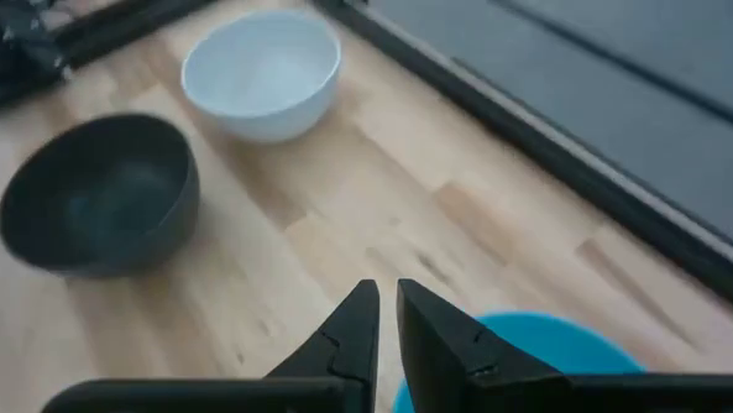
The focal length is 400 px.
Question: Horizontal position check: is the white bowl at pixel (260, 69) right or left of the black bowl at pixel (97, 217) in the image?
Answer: right

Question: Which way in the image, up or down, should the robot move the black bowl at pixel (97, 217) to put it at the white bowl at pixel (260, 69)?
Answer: up

